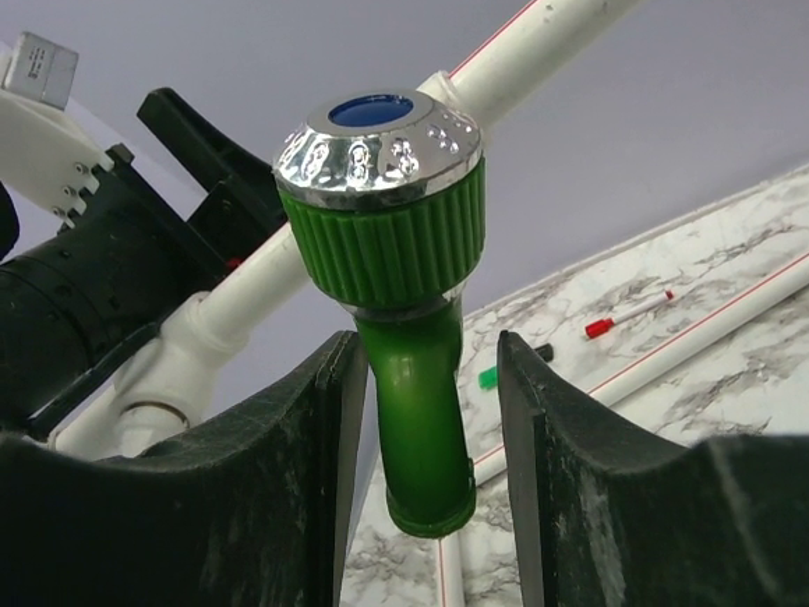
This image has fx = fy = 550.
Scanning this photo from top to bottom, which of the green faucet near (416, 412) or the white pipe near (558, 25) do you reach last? the green faucet
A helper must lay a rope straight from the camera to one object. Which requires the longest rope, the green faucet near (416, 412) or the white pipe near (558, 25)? the white pipe
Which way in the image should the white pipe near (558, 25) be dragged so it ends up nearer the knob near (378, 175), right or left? left
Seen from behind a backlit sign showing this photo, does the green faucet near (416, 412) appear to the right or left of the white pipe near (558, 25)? right
